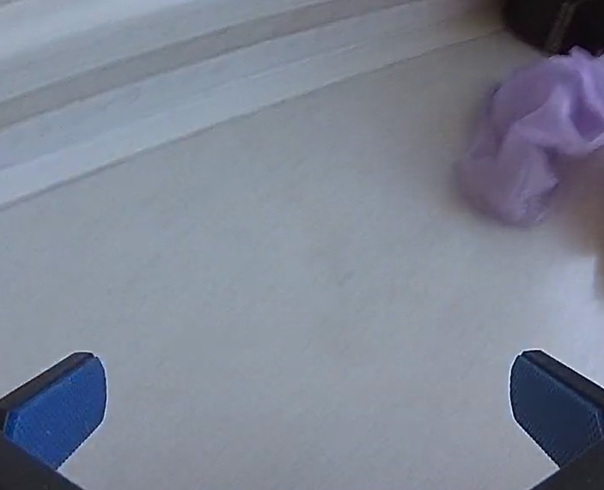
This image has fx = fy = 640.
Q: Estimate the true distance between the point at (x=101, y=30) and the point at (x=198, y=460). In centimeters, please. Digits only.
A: 14.6
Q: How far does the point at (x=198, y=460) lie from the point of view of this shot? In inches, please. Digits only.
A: 6.7
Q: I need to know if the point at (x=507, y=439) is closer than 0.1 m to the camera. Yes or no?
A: No.
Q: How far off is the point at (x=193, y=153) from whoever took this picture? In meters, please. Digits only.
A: 0.243
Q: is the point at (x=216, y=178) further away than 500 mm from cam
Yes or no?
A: No.
